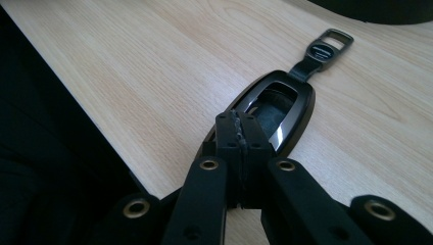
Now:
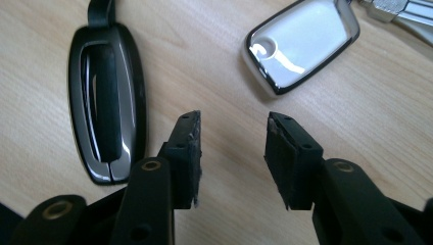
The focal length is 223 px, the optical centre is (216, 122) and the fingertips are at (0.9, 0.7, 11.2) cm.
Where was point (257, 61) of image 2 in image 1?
out of view
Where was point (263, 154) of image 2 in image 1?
out of view
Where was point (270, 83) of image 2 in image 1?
out of view
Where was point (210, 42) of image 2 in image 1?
[431, 122]
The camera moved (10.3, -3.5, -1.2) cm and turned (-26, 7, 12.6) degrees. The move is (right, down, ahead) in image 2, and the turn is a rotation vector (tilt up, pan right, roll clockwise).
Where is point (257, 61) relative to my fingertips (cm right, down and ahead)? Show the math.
Same point in image 1: out of view, so can't triangulate
Depth: about 12.2 cm
Right of the camera = (x - centre x) * depth / focal length = (257 - 216) * 12.2 / 223 = 2.2 cm
Down from the camera = (y - centre y) * depth / focal length = (61 - 122) * 12.2 / 223 = -3.3 cm
Offset = (right, down, depth) - fingertips = (2.2, -3.3, 12.2) - (0.9, 0.7, 11.2) = (1.3, -4.0, 1.0) cm
Is that point where the fingertips would close? no
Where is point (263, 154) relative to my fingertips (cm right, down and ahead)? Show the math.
Same point in image 1: out of view, so can't triangulate
Depth: about 13.1 cm
Right of the camera = (x - centre x) * depth / focal length = (263 - 216) * 13.1 / 223 = 2.8 cm
Down from the camera = (y - centre y) * depth / focal length = (154 - 122) * 13.1 / 223 = 1.9 cm
Offset = (right, down, depth) - fingertips = (2.8, 1.9, 13.1) - (0.9, 0.7, 11.2) = (1.9, 1.2, 1.9) cm
Is that point where the fingertips would close? maybe
